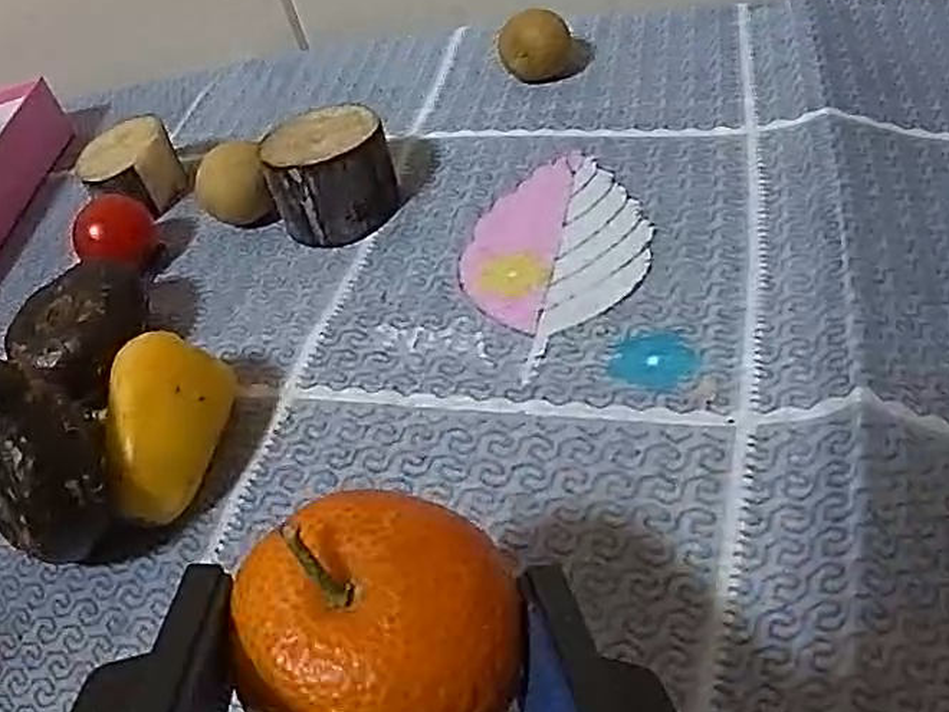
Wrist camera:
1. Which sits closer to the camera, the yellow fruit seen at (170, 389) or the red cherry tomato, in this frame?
the yellow fruit
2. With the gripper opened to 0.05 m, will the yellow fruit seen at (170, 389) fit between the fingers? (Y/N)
Y
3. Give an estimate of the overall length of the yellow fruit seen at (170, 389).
0.041 m
